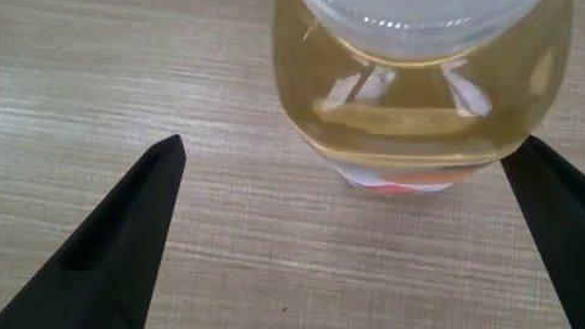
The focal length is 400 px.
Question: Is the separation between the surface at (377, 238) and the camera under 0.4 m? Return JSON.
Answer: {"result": true}

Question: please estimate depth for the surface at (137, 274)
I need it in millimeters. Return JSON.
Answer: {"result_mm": 86}

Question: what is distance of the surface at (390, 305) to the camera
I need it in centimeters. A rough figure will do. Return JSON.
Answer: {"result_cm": 21}

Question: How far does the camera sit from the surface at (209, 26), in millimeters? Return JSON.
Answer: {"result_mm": 252}

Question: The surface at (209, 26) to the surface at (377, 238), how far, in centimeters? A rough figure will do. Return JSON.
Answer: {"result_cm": 16}

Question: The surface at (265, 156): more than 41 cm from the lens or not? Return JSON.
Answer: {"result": false}

